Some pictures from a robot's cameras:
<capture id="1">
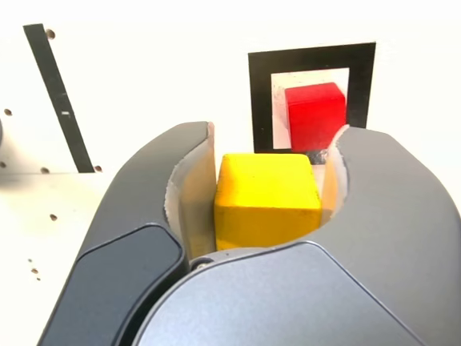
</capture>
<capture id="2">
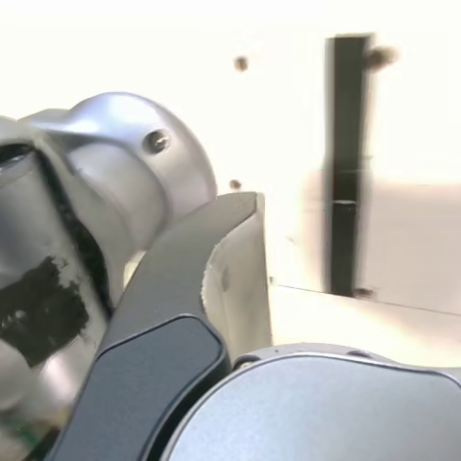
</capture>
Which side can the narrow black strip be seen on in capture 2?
right
